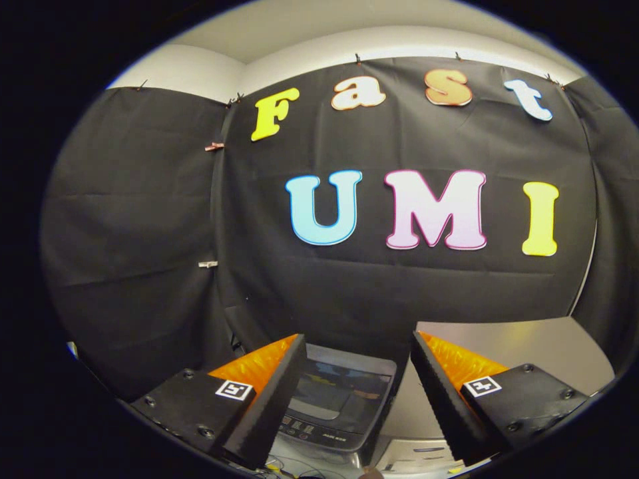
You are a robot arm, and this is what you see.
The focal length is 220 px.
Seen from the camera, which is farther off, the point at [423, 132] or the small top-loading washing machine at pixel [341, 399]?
point at [423, 132]
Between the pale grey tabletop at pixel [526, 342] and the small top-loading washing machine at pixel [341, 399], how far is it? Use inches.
17.7
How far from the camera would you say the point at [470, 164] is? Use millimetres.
581
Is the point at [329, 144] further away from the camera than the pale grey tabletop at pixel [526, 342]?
Yes.
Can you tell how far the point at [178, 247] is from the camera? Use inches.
37.1
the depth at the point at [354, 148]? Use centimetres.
77.0
